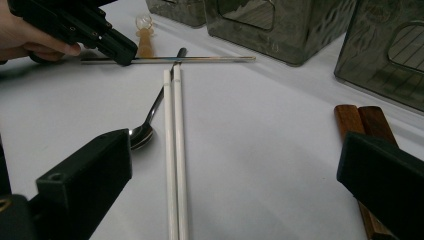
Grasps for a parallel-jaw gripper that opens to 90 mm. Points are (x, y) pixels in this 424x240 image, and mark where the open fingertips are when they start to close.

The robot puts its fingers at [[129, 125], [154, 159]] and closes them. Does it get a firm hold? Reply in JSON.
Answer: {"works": true}

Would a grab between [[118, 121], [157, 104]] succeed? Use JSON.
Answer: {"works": false, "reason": "misses"}

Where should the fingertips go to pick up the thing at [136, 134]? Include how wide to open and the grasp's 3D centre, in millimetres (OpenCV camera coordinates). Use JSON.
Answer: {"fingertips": [[123, 146], [167, 128]], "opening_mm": 39, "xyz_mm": [-56, 15, 186]}

